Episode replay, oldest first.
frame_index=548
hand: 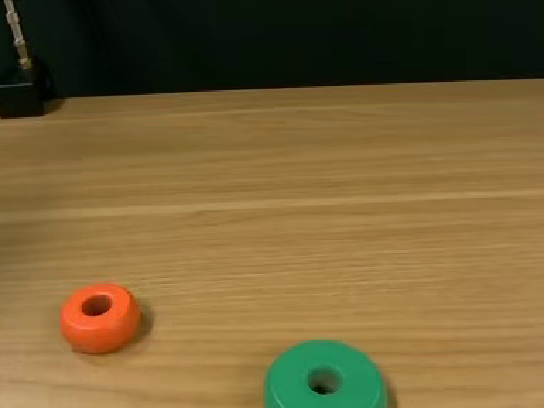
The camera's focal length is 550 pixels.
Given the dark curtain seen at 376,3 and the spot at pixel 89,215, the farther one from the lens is the dark curtain seen at 376,3.
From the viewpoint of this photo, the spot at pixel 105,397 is 27 cm away.
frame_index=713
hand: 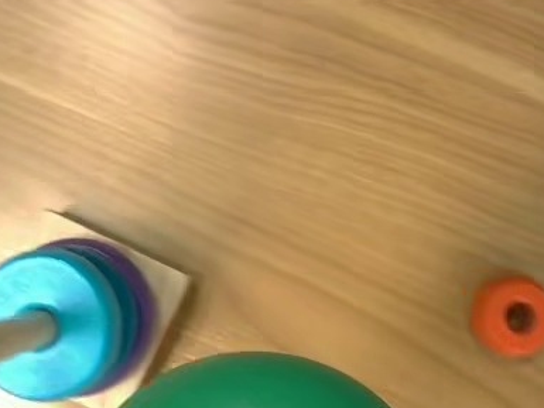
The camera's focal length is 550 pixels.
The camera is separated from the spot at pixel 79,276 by 22 cm.
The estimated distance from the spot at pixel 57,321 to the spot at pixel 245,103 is 16 cm.
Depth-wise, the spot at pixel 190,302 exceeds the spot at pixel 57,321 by 8 cm.
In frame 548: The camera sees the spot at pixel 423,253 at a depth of 37 cm.
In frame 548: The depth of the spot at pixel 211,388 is 27 cm.
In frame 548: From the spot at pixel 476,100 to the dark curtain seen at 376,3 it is 18 cm.
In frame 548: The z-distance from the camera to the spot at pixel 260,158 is 48 cm.
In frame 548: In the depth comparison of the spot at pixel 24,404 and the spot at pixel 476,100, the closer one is the spot at pixel 24,404.
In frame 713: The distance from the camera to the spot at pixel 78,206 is 30 cm.
